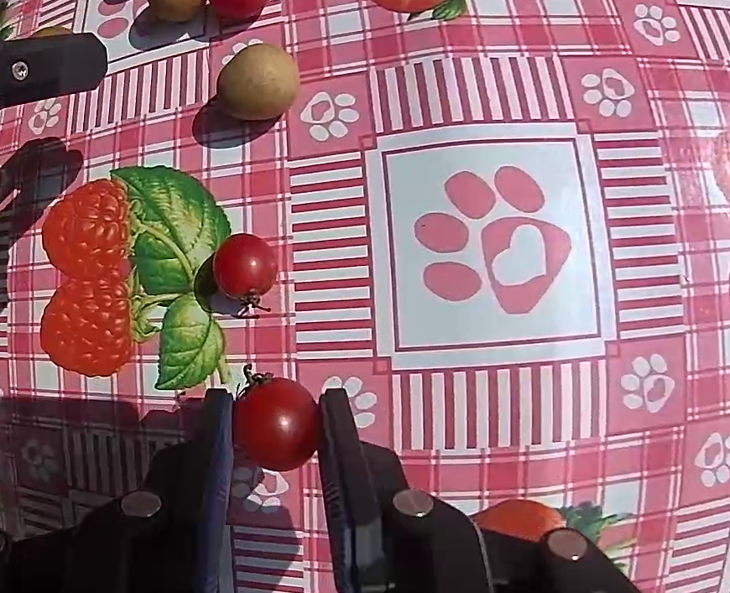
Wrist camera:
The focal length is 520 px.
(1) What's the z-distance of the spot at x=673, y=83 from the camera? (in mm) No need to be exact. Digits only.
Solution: 151
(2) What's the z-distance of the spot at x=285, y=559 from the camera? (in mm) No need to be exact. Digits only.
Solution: 159
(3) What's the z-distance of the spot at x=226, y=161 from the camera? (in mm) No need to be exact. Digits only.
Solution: 173
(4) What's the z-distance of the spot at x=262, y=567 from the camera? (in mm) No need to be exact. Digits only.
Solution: 160
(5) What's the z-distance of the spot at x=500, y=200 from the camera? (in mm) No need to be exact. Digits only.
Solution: 156
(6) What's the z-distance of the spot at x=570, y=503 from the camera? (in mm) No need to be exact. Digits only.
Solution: 146
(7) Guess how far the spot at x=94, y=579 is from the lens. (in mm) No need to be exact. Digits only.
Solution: 53
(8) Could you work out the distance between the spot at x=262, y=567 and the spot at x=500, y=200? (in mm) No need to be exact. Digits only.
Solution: 145
